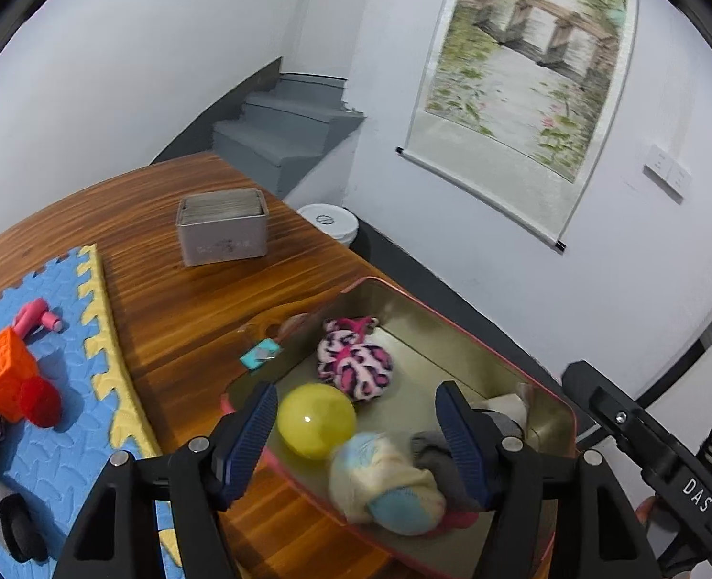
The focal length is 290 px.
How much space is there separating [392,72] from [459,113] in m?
0.393

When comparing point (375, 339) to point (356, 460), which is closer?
point (356, 460)

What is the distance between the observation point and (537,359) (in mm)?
1040

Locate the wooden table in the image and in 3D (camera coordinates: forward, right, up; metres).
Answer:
(159, 221), at (0.380, -0.306, 0.112)

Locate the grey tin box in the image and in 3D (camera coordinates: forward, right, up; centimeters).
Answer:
[222, 232], at (31.1, -15.4, 6.7)

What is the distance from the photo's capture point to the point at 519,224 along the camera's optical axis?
0.935 meters

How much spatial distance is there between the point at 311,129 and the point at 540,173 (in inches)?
40.55

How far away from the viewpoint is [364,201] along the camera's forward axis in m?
1.467

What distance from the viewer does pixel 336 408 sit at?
18.0cm

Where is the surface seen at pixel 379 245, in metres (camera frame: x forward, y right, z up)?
(1.488, 0.119, 0.226)

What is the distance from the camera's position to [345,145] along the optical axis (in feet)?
4.362

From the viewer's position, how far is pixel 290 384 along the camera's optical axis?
0.233 metres

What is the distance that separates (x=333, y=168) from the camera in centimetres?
138.2

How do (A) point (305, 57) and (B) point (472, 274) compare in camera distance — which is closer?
(B) point (472, 274)

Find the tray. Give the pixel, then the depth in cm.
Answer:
(423, 354), 28.5 cm

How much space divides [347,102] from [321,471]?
1.581m

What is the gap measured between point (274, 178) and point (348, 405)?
1270mm

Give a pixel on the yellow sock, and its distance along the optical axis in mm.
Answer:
(385, 486), 119 mm

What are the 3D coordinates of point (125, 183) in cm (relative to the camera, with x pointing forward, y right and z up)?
(46.5, -49.7, 24.1)

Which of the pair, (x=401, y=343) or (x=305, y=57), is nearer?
(x=401, y=343)

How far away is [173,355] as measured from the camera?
0.750 ft
